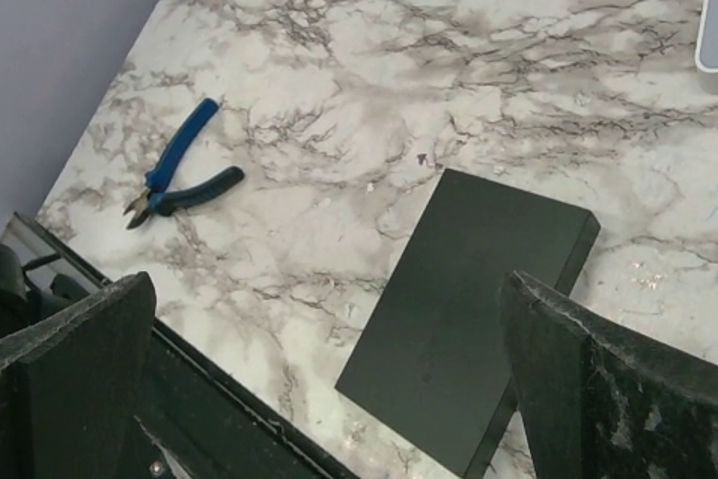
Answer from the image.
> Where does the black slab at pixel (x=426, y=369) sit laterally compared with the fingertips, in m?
right: 0.052
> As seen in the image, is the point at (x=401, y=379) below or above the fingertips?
below
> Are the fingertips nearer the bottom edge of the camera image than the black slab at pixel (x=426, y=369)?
no
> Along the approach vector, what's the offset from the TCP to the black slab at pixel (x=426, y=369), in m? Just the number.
0.067
